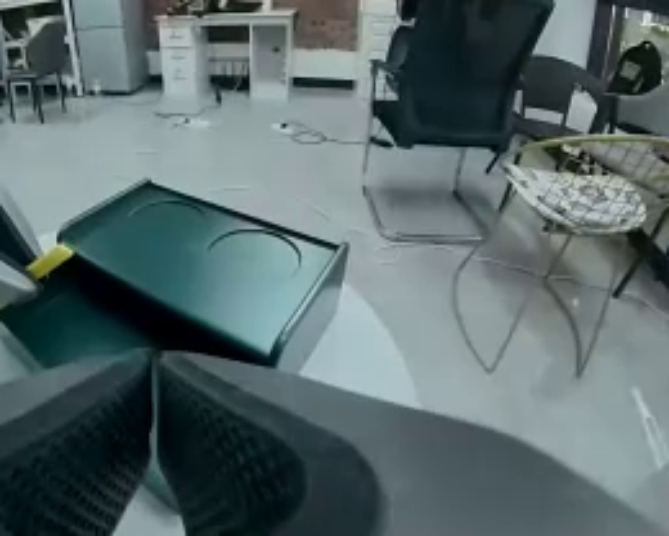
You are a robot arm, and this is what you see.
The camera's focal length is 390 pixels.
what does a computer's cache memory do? It keeps recently or frequently used data close to the processor so it can be accessed faster.
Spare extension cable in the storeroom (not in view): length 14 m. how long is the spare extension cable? 14 m
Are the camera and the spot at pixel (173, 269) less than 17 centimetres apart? No
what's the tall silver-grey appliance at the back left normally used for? keeping food cold
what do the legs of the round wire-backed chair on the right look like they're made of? metal
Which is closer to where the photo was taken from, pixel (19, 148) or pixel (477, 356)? Pixel (477, 356)
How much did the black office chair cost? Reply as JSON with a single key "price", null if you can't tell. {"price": null}
